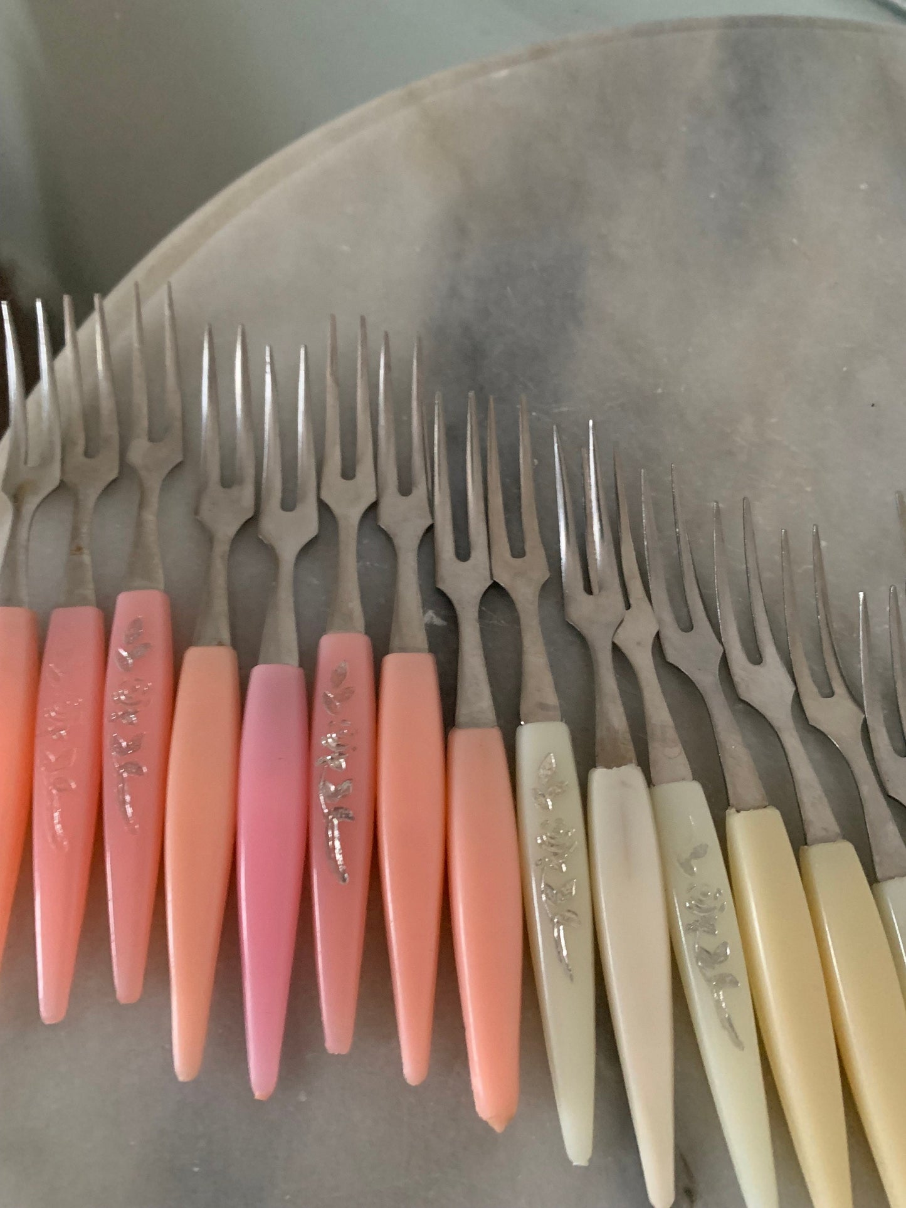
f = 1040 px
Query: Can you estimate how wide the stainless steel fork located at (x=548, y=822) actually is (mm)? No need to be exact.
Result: 10 mm
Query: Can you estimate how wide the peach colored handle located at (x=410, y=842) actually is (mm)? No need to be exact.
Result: 11 mm
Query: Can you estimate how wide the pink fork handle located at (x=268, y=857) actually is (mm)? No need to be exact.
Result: 12 mm
